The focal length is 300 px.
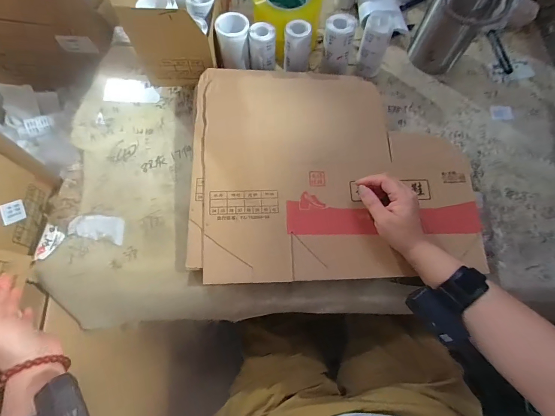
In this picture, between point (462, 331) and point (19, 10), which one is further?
point (19, 10)

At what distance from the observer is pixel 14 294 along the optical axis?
1.327 ft

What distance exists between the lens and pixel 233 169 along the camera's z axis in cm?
46.9

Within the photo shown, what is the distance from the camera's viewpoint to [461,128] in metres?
0.566

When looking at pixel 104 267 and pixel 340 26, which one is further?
pixel 340 26

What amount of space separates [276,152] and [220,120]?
0.105m

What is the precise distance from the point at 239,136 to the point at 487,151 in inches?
18.40

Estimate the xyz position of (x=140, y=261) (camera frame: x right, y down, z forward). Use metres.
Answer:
(-0.208, 0.080, 0.458)

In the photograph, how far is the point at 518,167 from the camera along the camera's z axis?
0.559m

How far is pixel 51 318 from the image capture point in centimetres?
46.9

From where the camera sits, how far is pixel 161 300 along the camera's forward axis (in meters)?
0.468

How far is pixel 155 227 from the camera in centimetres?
47.5

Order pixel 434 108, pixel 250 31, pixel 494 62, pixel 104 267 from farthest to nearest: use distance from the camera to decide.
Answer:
pixel 494 62 → pixel 434 108 → pixel 250 31 → pixel 104 267

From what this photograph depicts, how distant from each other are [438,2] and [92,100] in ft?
2.095

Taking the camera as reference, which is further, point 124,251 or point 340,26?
point 340,26

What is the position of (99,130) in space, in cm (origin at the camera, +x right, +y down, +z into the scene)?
(-31.6, -13.9, 53.5)

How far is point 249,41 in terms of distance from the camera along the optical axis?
0.509 m

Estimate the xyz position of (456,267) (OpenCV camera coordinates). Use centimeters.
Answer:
(23.6, 7.8, 40.2)

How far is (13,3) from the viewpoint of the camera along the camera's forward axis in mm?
830

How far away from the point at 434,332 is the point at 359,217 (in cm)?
17.4

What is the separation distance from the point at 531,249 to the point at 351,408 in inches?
15.98

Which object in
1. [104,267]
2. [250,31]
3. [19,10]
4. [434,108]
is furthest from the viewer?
[19,10]

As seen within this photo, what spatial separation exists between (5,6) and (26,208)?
0.745 m
